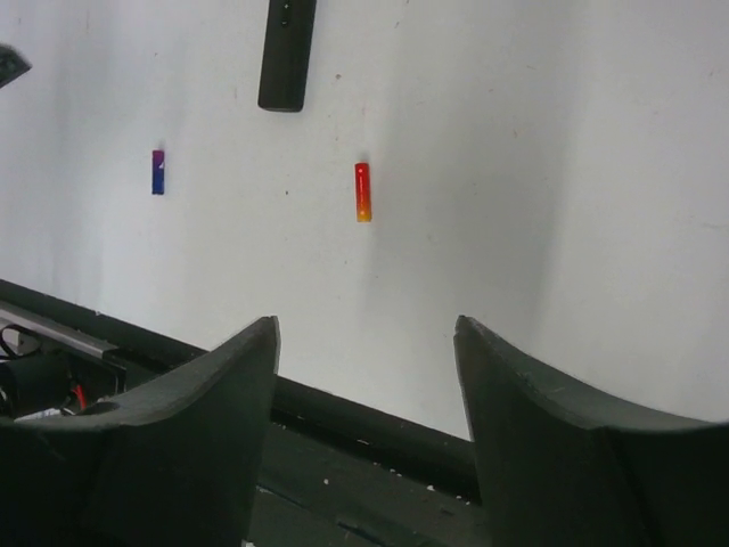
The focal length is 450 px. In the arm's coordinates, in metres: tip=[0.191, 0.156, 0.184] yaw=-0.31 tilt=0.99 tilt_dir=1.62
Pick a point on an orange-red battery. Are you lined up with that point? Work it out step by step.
Orange-red battery: at (362, 168)
Going straight down, the gripper lands at: (489, 302)
Offset right in the image ≈ -0.088 m
Offset up in the image ≈ 0.098 m
Image right, in the arm's axes = (cos(yaw), sin(yaw)) = (cos(-0.31), sin(-0.31)) = (0.952, -0.305)
Image up, in the arm's axes = (-sin(yaw), cos(yaw)) = (0.305, 0.952)
Move = offset right × image right + offset up × image up = -0.088 × (0.952, -0.305) + 0.098 × (0.305, 0.952) = (-0.054, 0.120) m
Goal = tip + move = (0.191, 0.156) + (-0.054, 0.120) = (0.137, 0.276) m
Length of the move = √((-0.054)² + 0.120²) = 0.132 m
Lined up (within 0.02 m)? 0.132 ≥ 0.02, so no
